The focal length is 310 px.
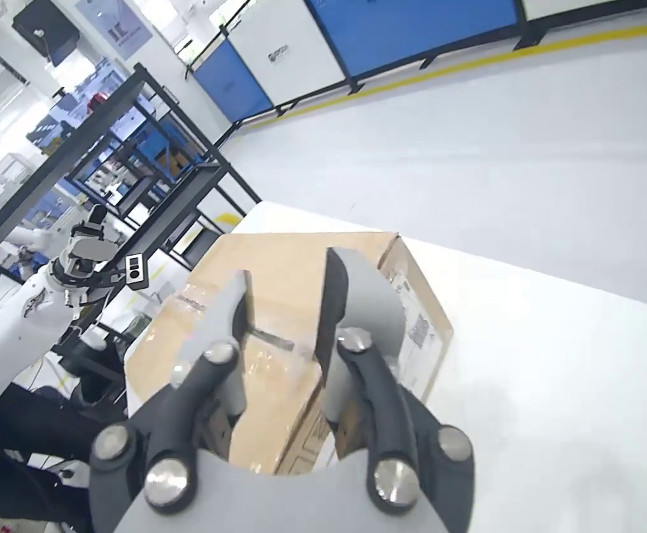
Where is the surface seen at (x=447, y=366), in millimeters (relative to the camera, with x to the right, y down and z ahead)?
(124, 104, 320)

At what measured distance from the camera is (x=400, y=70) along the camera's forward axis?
253.0 centimetres

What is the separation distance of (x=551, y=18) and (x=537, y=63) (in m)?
0.329

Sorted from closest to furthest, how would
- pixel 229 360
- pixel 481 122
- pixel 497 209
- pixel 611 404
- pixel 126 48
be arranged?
pixel 229 360
pixel 611 404
pixel 497 209
pixel 481 122
pixel 126 48

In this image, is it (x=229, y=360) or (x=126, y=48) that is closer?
(x=229, y=360)

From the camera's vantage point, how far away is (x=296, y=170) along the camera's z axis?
2.403 metres

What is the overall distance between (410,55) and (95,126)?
2.331m

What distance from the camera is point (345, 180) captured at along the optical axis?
74.96 inches

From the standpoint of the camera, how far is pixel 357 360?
0.081 meters

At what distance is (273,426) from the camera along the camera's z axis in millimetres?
212

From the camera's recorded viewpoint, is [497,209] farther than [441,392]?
Yes

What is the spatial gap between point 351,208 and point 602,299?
1.453 metres

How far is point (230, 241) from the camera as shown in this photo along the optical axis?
0.416 m

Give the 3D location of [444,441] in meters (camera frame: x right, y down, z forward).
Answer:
(0.026, 0.039, 0.069)

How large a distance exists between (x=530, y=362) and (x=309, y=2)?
119.96 inches

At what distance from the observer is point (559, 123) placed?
4.158 feet

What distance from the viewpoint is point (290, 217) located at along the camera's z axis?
2.372 feet

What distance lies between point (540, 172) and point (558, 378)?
46.98 inches

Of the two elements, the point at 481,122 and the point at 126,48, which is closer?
the point at 481,122

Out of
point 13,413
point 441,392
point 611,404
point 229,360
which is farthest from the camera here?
point 13,413

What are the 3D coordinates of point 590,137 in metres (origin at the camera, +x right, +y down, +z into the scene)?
(1.006, -0.480, 1.143)

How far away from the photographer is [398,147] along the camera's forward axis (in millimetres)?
1815

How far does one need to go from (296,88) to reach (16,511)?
11.703ft
